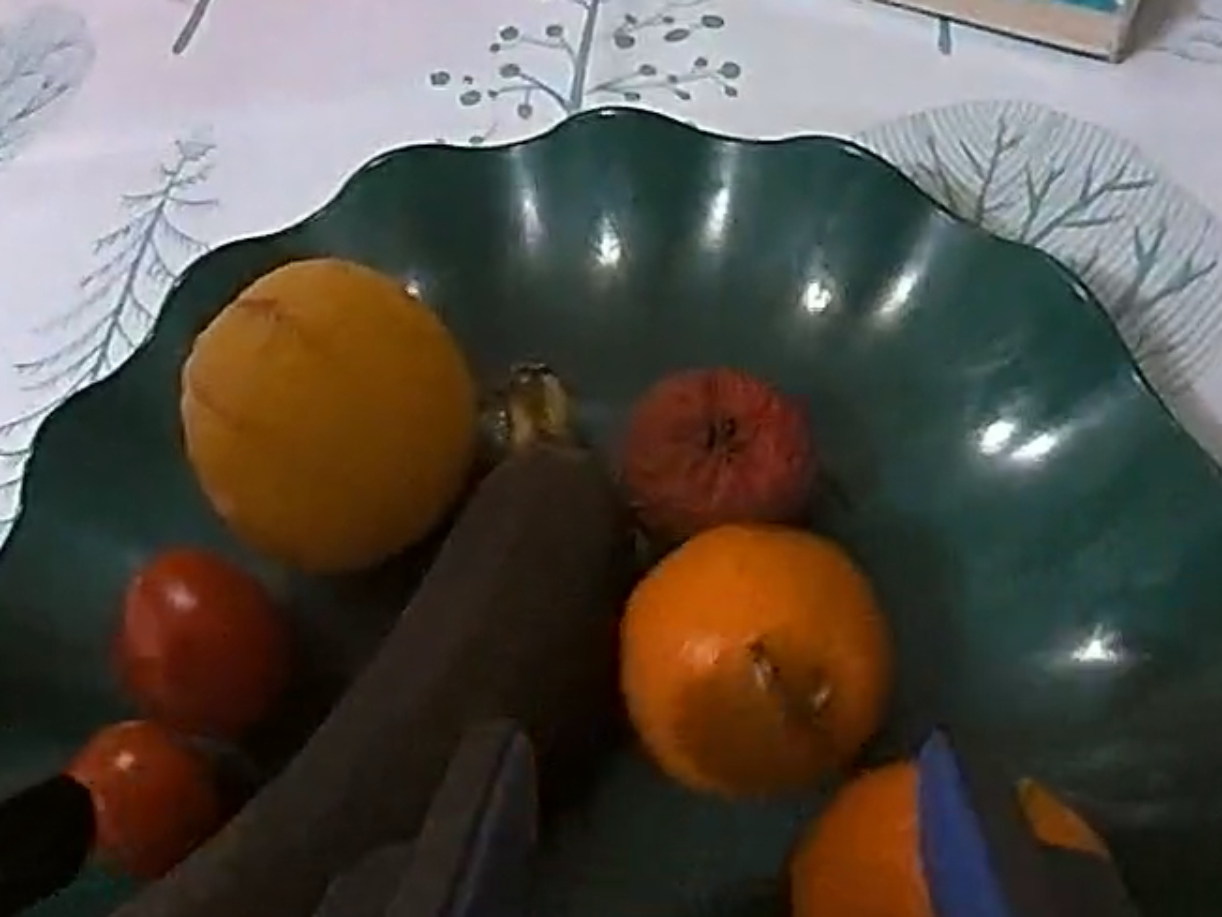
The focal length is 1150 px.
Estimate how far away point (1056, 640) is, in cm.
17.3
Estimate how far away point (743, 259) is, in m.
0.207
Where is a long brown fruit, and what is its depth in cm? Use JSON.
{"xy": [506, 632], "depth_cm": 16.2}
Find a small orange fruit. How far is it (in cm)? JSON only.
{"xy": [756, 640], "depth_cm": 14.9}
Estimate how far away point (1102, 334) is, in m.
0.178
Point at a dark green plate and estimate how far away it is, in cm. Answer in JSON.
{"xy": [1048, 539], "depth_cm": 17.7}
